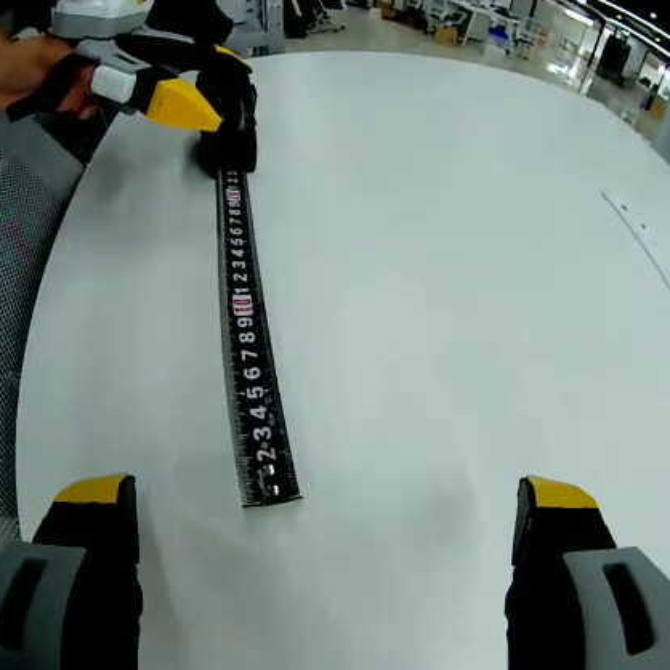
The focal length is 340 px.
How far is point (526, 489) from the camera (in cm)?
8.7
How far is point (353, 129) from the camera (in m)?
0.281
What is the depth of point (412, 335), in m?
0.179
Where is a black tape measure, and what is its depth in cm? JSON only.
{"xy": [265, 465], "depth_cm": 13.2}
